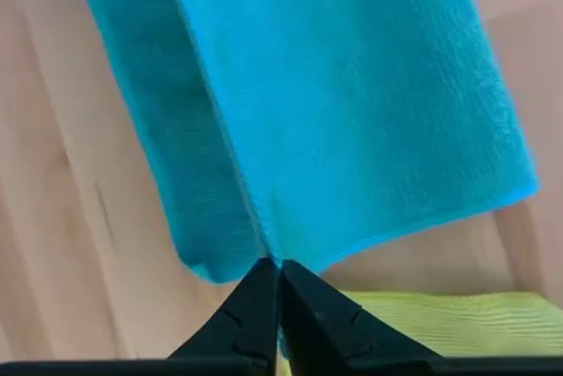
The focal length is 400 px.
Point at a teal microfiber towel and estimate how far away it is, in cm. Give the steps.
Pixel: (326, 123)
Edges: (146, 151), (483, 33)
Size in pixels = √((483 − 146)² + (151 − 33)²) = 357 px
Actual size ≈ 13.9 cm
Distance from the camera = focal length × actual size ÷ size in pixels = 400 × 13.9 ÷ 357 = 15.6 cm
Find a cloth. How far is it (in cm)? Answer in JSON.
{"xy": [500, 324], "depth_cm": 14.5}
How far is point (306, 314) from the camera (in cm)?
7.7
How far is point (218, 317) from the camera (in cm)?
7.2
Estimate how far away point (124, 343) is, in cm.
19.7
